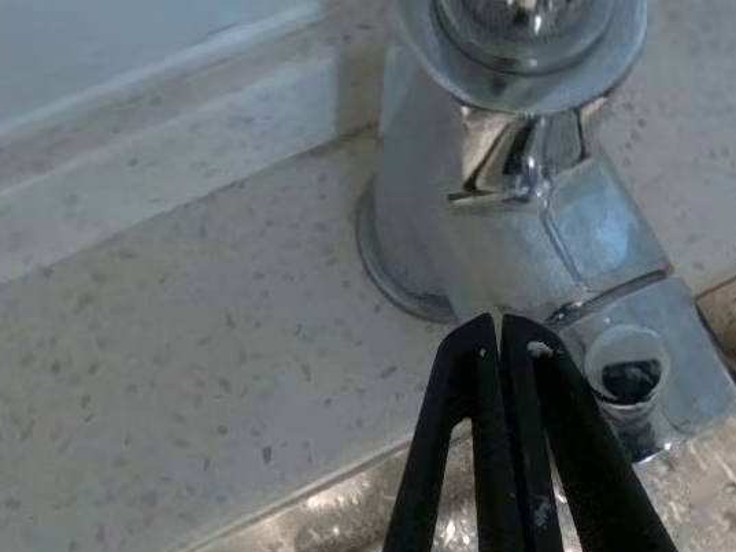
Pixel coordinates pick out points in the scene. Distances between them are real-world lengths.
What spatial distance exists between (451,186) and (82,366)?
12.5 cm

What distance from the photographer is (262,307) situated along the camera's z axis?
10.04 inches

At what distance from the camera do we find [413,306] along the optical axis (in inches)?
9.70

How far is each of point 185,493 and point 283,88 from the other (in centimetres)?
12.1

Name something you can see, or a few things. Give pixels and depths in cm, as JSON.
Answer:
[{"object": "faucet", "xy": [518, 199], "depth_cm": 18.0}, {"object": "short side lever", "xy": [636, 367], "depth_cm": 17.1}]

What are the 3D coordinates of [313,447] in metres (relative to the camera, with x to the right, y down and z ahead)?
(-0.014, 0.046, 0.237)

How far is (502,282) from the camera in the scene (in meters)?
0.182

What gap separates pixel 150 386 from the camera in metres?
0.249

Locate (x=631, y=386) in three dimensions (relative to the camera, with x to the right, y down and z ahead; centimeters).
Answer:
(5.2, 2.2, 17.0)

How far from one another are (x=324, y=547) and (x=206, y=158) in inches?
8.91

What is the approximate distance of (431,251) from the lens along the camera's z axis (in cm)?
20.3

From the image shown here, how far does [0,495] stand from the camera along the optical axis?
9.40 inches

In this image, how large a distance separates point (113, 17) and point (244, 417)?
0.379ft

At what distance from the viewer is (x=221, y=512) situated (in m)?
0.233

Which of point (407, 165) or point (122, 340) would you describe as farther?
point (122, 340)

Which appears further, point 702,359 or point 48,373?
point 48,373

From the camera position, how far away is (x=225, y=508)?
233 mm
